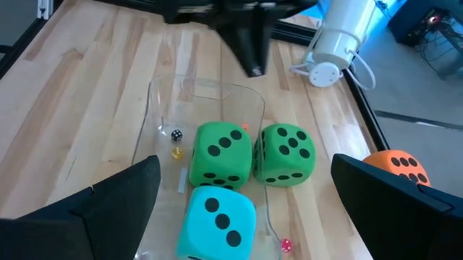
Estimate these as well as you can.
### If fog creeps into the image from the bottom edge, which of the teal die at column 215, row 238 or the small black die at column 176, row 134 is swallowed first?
The teal die.

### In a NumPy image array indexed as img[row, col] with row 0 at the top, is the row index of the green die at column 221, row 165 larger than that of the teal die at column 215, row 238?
No.

